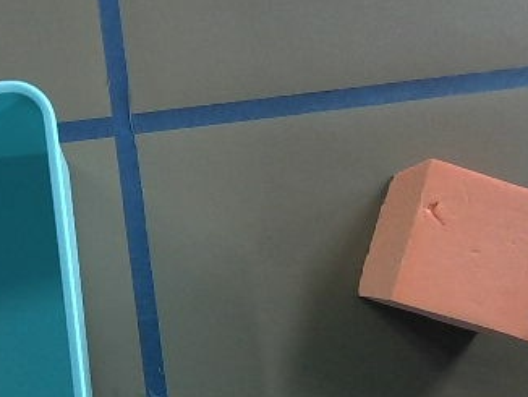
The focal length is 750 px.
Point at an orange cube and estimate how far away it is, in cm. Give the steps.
Location: (468, 243)
Endpoints: (445, 319), (489, 177)
Size in the image = sqrt((489 - 445)^2 + (319 - 177)^2) = 149 px
Physical size: about 6.1 cm
Distance from the camera = focal length * physical size / size in the image = 750 * 6.1 / 149 = 30.7 cm
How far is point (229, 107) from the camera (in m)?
0.37
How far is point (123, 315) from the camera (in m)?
0.36
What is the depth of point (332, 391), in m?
0.37
